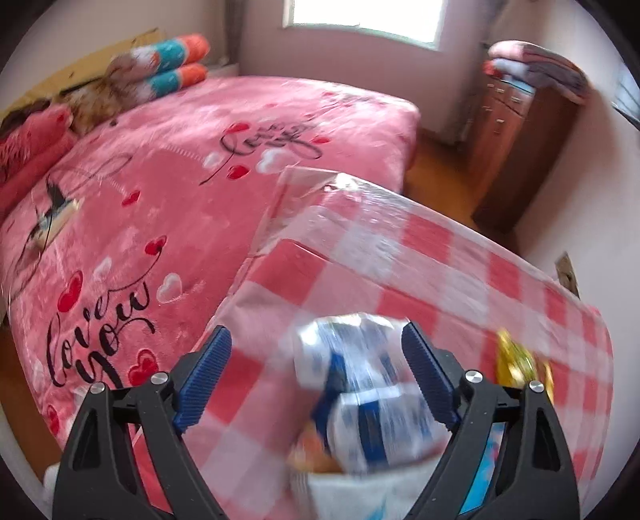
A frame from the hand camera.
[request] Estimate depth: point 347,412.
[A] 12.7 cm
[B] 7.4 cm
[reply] A
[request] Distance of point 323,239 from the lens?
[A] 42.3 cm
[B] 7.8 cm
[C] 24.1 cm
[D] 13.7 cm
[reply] C
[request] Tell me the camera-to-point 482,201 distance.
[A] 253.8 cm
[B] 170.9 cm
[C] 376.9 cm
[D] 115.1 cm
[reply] D
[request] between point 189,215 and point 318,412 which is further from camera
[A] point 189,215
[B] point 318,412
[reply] A
